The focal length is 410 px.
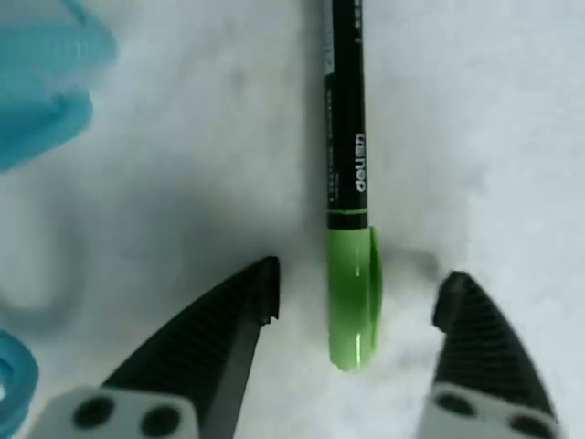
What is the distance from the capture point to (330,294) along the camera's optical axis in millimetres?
119

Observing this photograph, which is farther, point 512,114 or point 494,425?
point 512,114

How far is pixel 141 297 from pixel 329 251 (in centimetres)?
5.7

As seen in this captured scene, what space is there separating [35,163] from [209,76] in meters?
0.053

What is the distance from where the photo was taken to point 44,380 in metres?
0.119

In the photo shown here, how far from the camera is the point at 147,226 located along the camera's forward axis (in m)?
0.117

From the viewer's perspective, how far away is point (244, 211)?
0.394 feet

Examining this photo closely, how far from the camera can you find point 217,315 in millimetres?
102

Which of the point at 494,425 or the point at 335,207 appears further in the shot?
the point at 335,207

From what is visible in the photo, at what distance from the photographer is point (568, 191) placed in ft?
0.423

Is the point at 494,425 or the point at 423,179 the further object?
the point at 423,179

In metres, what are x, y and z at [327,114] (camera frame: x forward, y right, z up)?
(0.112, 0.007, 0.029)

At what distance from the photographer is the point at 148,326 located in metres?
0.123

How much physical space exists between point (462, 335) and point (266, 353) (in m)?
0.059

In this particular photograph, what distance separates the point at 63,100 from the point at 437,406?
4.43 inches

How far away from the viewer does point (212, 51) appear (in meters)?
0.113

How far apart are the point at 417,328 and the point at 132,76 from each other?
11.2 cm

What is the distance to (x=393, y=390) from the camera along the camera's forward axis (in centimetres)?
13.4

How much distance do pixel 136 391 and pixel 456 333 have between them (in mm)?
71

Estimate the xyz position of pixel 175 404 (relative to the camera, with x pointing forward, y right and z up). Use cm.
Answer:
(7.5, -2.3, -3.3)

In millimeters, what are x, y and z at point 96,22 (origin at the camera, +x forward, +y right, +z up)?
(108, -54, 52)
